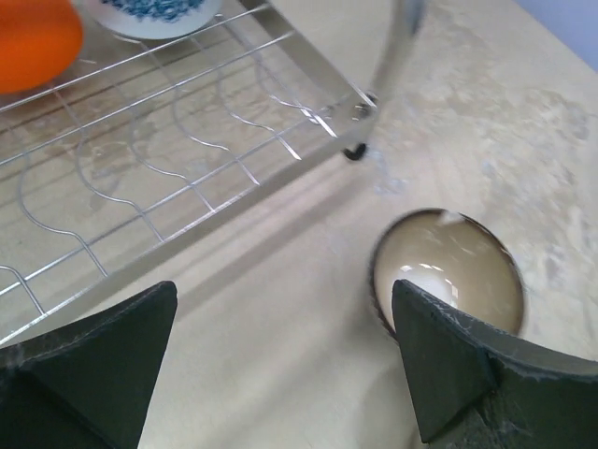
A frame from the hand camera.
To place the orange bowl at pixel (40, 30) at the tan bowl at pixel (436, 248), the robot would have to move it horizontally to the right in the image.
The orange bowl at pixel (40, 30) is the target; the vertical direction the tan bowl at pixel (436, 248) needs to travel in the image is up.
